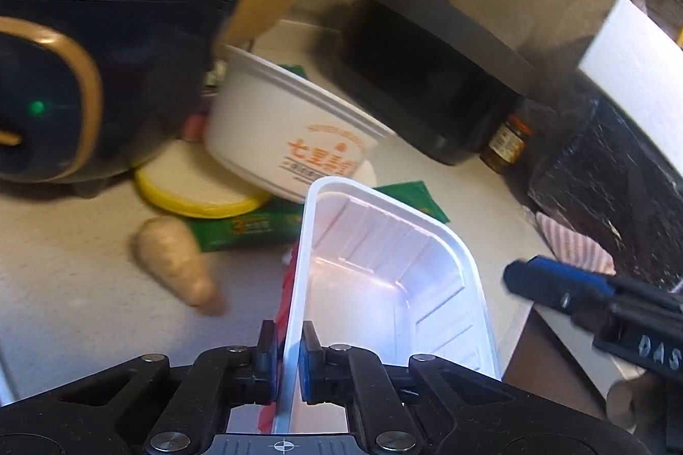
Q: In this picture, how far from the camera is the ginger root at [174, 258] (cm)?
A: about 20.8 cm
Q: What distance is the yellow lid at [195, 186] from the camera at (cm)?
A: about 26.4 cm
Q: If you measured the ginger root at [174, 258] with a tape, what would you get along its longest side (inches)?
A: about 2.3 in
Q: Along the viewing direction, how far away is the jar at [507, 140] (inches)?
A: about 25.7 in
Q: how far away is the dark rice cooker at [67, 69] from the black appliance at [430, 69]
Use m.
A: about 0.511 m
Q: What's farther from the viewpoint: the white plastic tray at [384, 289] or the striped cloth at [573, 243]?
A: the striped cloth
